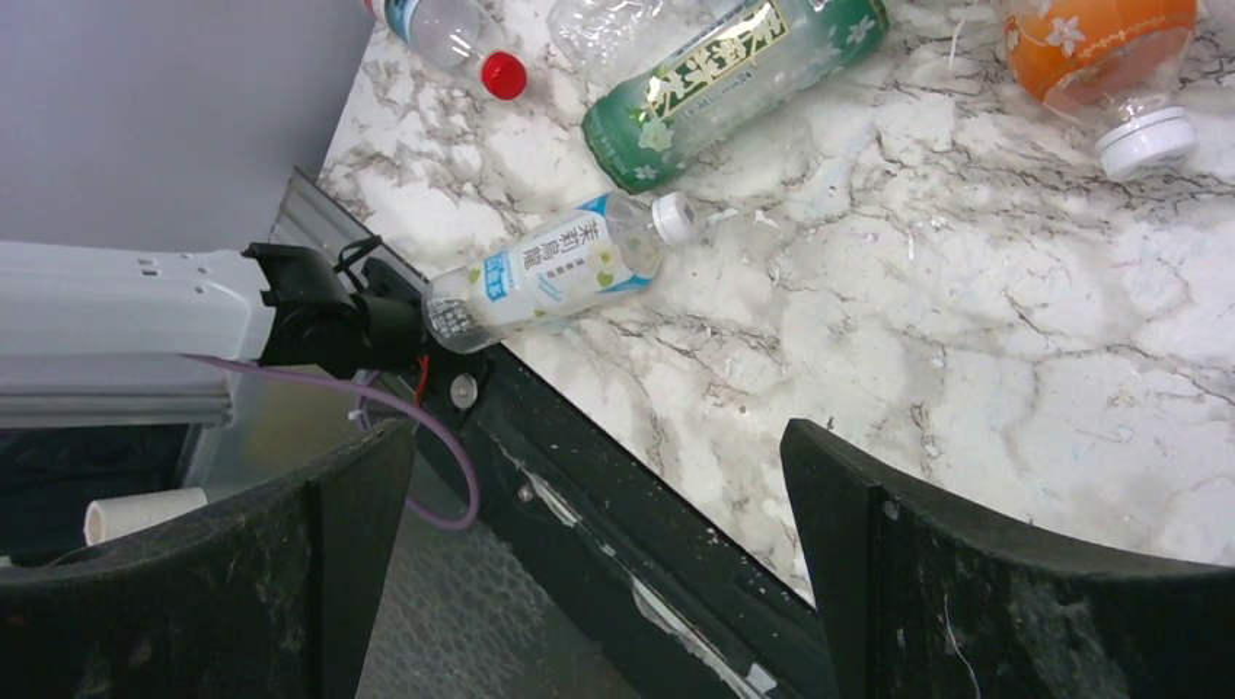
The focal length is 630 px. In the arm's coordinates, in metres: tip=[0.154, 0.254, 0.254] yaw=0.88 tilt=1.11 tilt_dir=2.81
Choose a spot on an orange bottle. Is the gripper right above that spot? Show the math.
Orange bottle: pixel (1095, 50)
Spot straight below the gripper: (860, 429)
Error right in the picture ≈ 0.114 m
Error up in the picture ≈ 0.149 m
Picture right, in the arm's axes = (cos(yaw), sin(yaw)) = (cos(0.88), sin(0.88)) = (0.637, 0.771)
Picture up, in the arm's axes = (-sin(yaw), cos(yaw)) = (-0.771, 0.637)
Move = error right × picture right + error up × picture up = 0.114 × (0.637, 0.771) + 0.149 × (-0.771, 0.637) = (-0.042, 0.183) m
Goal = tip + move = (0.154, 0.254) + (-0.042, 0.183) = (0.112, 0.437) m
Length of the move = √((-0.042)² + 0.183²) = 0.188 m
Lined up (within 0.02 m)? 0.188 ≥ 0.02, so no
